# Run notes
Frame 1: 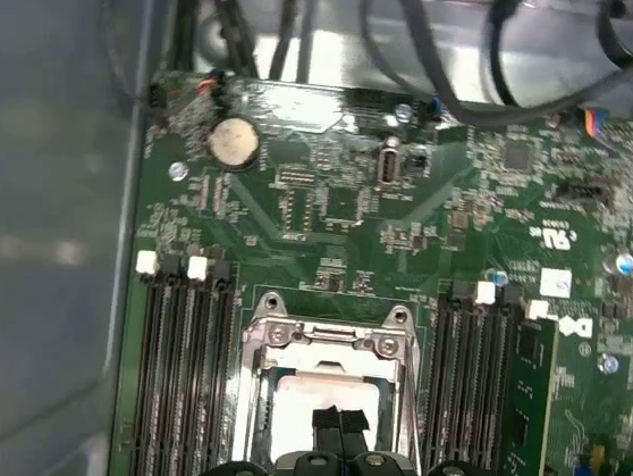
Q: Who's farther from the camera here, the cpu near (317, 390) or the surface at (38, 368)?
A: The cpu near (317, 390).
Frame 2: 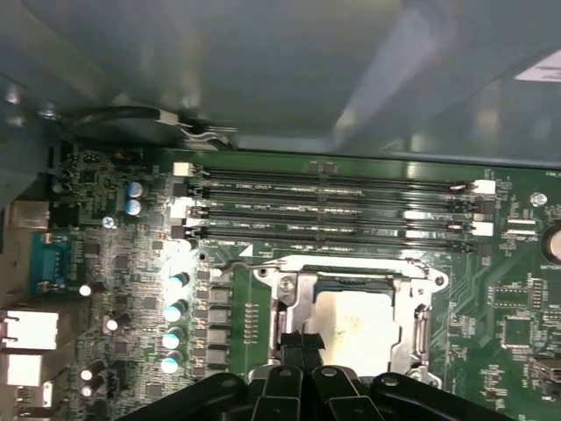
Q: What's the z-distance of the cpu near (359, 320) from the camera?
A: 17.9 cm.
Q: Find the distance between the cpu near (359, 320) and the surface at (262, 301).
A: 5.2 cm.
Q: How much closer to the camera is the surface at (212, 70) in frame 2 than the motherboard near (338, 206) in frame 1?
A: 9.9 cm.
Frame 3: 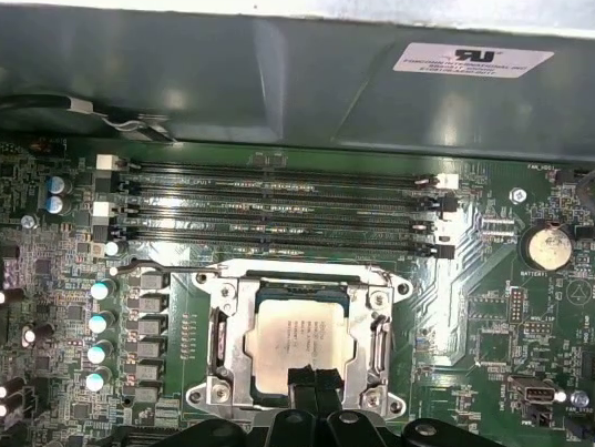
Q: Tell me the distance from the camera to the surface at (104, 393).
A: 20.6 cm.
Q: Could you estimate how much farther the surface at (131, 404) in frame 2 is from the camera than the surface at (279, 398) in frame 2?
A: 9.2 cm.
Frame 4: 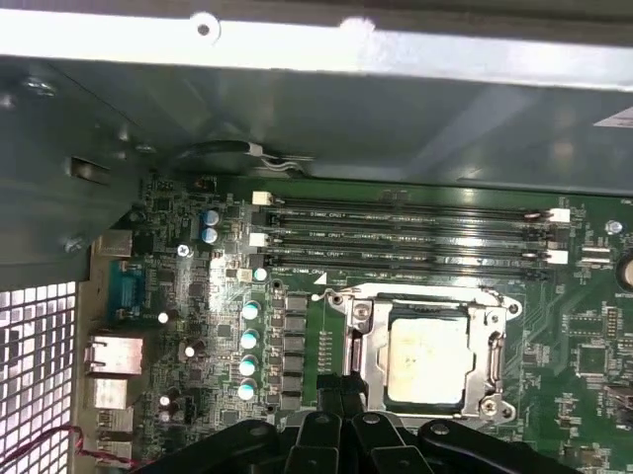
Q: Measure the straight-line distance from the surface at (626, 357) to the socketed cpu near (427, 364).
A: 11.2 cm.
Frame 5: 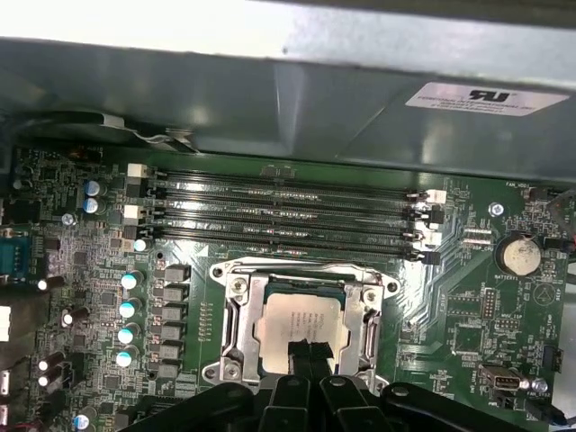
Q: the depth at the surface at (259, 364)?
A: 19.1 cm.
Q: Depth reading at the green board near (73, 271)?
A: 19.4 cm.
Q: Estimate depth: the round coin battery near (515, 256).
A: 18.9 cm.
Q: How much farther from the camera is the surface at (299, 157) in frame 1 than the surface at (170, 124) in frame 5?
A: 4.8 cm.
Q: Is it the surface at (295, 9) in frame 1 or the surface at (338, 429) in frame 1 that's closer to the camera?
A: The surface at (338, 429) in frame 1.
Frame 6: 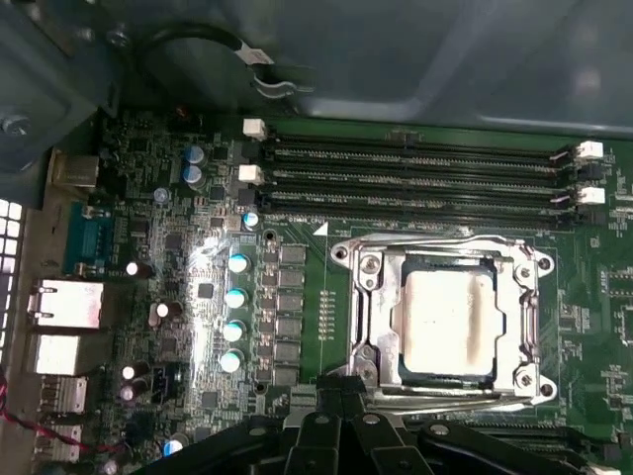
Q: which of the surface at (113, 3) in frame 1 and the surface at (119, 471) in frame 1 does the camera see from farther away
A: The surface at (119, 471) in frame 1.
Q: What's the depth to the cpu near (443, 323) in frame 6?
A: 16.9 cm.
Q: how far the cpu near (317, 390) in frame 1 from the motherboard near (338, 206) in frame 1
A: 7.9 cm.
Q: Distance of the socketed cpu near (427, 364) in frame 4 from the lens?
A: 20.2 cm.
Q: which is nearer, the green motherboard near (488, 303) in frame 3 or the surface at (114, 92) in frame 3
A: The surface at (114, 92) in frame 3.
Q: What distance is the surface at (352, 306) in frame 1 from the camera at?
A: 19.5 cm.
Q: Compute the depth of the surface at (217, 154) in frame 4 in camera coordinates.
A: 17.0 cm.
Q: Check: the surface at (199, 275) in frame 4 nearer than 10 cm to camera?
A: No.
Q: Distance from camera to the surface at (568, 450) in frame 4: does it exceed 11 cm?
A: Yes.
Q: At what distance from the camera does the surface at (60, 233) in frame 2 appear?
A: 18.2 cm.
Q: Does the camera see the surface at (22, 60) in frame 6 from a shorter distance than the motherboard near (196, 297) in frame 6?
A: Yes.
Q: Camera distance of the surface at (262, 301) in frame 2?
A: 18.6 cm.
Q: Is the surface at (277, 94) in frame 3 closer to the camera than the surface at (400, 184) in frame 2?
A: Yes.
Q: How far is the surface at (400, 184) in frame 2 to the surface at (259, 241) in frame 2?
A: 8.1 cm.
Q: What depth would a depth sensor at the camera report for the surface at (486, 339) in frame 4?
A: 20.4 cm.
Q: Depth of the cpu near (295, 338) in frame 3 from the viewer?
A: 20.1 cm.
